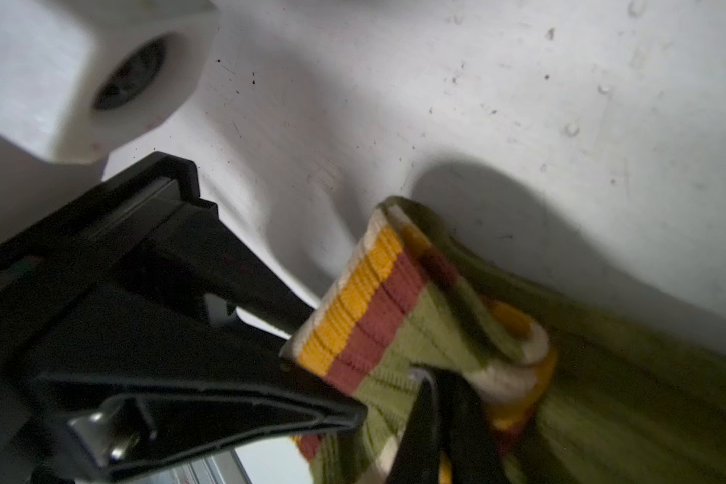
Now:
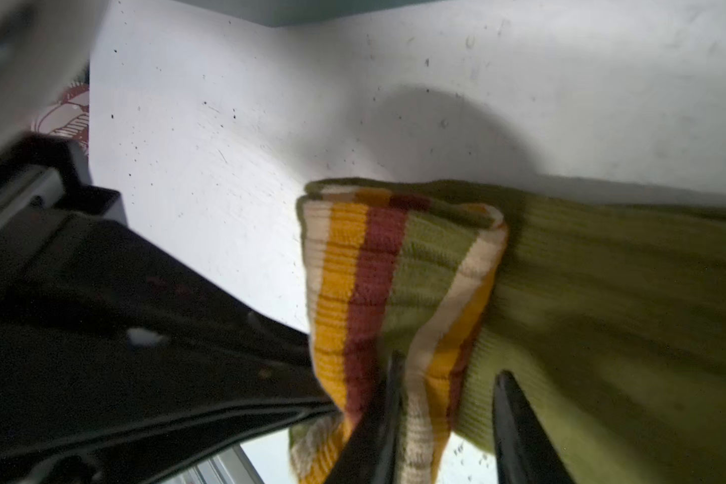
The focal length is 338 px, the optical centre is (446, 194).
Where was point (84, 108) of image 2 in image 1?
hidden
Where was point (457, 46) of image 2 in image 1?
[613, 11]
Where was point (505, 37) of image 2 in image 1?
[717, 2]
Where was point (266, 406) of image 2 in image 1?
on the gripper
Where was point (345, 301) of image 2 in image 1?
moved
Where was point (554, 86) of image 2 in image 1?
out of view
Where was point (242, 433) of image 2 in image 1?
on the gripper
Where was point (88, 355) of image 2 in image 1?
moved
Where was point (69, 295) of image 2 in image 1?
moved
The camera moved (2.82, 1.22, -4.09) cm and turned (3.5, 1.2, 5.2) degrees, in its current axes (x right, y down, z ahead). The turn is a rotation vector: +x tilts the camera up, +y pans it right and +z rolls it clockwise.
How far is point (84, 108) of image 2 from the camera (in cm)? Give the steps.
Same point in image 1: hidden, so can't triangulate
Depth by eye ≈ 48.2 cm
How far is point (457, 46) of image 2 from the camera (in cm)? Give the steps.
Same point in image 1: (613, 11)
Lens distortion: small, but non-square pixels can throw off triangulation
Depth by eye ≈ 11.8 cm
